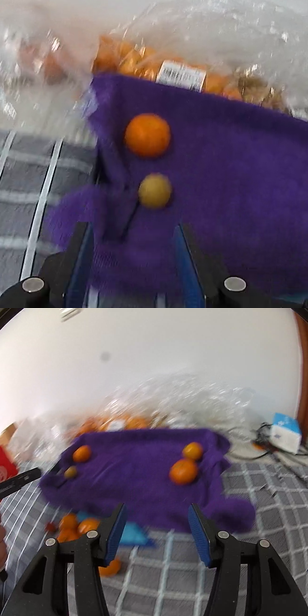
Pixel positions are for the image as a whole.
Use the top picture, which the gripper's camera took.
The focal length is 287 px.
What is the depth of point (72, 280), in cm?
8.0
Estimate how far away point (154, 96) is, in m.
0.29
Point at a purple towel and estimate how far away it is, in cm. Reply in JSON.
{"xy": [249, 207], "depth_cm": 23.3}
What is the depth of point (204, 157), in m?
0.27
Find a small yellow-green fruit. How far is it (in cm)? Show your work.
Pixel: (154, 191)
Endpoints: (155, 173), (155, 208)
Size in pixels = 208 - 173 = 35 px
Real size: about 2.5 cm
Depth = focal length * real size / size in pixels = 287 * 2.5 / 35 = 20.5 cm
